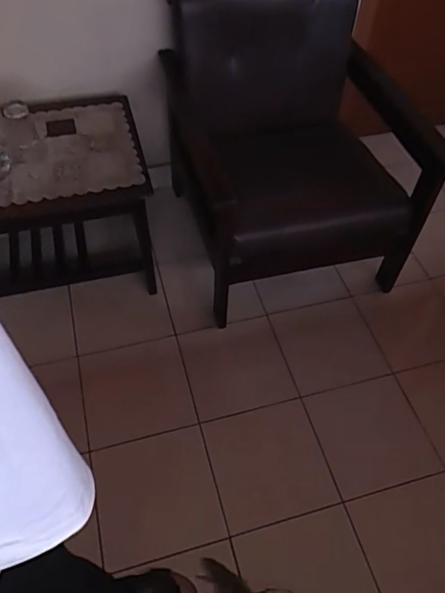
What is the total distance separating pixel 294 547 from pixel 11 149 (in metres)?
1.209

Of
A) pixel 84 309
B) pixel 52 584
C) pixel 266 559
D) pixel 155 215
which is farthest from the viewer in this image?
pixel 155 215

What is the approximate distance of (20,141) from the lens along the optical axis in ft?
4.193

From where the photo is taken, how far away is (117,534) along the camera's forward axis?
3.863 ft

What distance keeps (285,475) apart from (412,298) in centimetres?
70.6

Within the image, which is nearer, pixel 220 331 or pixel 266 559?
pixel 266 559

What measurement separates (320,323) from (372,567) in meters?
0.675

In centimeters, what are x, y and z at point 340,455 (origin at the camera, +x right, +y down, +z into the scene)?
(31.0, 41.7, 129.5)

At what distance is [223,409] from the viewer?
1379 millimetres

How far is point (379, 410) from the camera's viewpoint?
4.502 ft

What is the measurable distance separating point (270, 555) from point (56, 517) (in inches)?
38.36

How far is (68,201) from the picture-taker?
1.250 metres

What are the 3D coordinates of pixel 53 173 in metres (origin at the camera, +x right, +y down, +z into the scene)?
(-0.437, -0.318, 1.285)

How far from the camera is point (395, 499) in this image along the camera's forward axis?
4.047 feet

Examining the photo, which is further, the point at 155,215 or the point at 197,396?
the point at 155,215

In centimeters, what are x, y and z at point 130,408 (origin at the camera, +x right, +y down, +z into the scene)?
(-25.4, 31.0, 137.7)

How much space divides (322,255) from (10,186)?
84.2 cm

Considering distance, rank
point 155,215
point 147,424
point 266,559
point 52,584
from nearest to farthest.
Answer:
1. point 52,584
2. point 266,559
3. point 147,424
4. point 155,215

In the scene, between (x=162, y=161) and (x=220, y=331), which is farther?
(x=162, y=161)

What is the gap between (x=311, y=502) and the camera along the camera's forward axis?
1.224 meters

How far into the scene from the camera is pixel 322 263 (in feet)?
4.491

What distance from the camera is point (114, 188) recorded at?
1256 mm

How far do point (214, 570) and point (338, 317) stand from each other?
79.5cm
